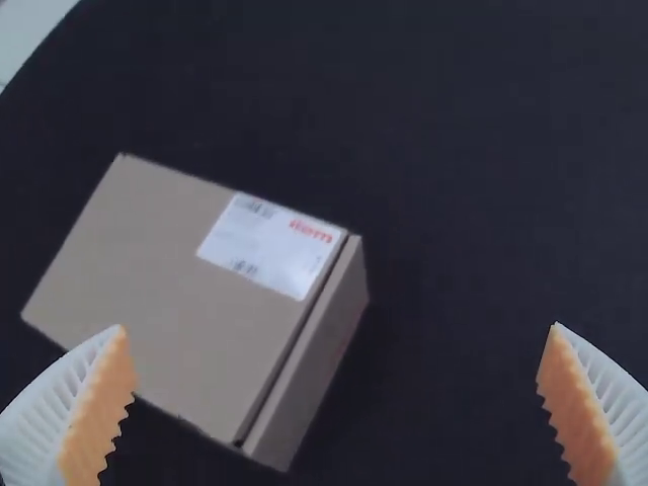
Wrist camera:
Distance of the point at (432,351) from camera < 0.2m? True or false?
False.
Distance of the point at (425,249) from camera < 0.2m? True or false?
False.
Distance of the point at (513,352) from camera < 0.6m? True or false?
True.
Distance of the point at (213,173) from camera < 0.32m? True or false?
False.
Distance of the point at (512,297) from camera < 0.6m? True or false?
True.
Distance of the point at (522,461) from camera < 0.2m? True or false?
False.
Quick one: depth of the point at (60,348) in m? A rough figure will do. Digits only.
0.40
